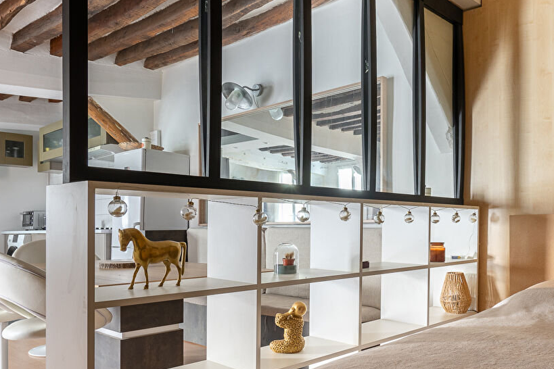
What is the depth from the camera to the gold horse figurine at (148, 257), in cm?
184.8
